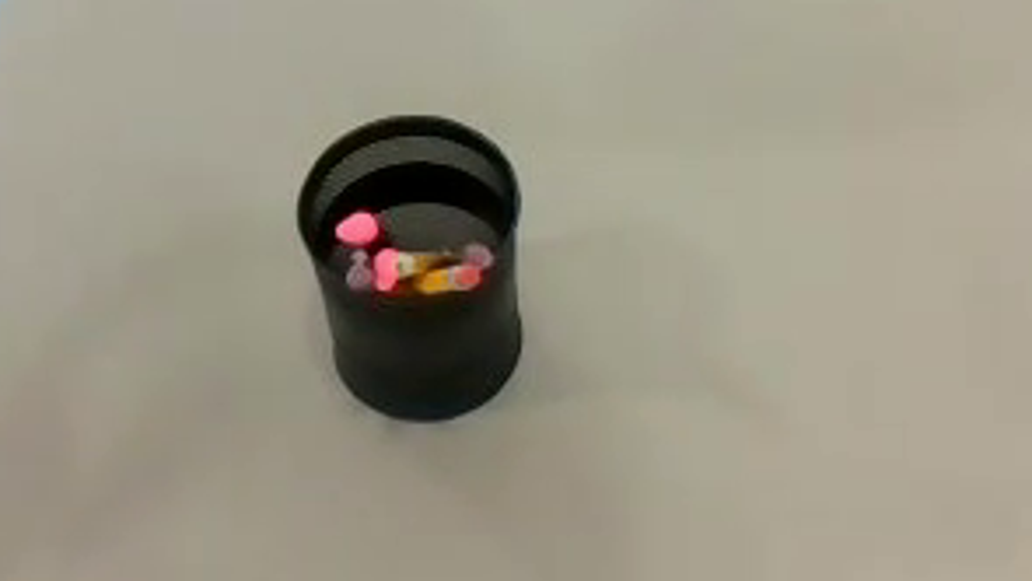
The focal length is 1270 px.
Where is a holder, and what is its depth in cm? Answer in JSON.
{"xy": [414, 323], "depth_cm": 46.4}
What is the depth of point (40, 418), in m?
0.553
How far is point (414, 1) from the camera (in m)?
0.647
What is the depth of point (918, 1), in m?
0.610
